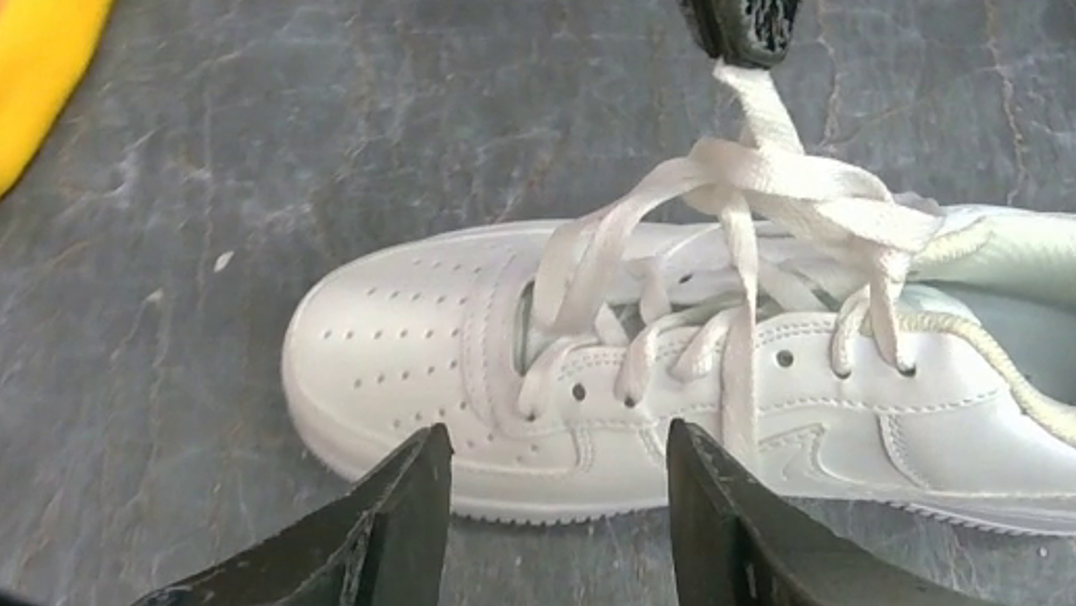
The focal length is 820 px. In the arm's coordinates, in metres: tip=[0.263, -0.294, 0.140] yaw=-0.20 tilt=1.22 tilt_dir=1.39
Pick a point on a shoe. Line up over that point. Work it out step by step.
Shoe: at (997, 369)
Spot straight below the gripper: (587, 517)
Offset right in the picture ~ 0.090 m
Offset up in the picture ~ 0.018 m
Picture right, in the arm's axes = (cos(yaw), sin(yaw)) = (cos(-0.20), sin(-0.20)) = (0.980, -0.199)
Picture up, in the arm's axes = (-sin(yaw), cos(yaw)) = (0.199, 0.980)
Move = offset right * picture right + offset up * picture up = 0.090 * (0.980, -0.199) + 0.018 * (0.199, 0.980) = (0.092, 0.000) m
New position = tip + move = (0.263, -0.294) + (0.092, 0.000) = (0.355, -0.294) m
Length of the move = sqrt(0.092**2 + 0.000**2) = 0.092 m
Lined up already (within 0.02 m)? 0.092 >= 0.02, so no
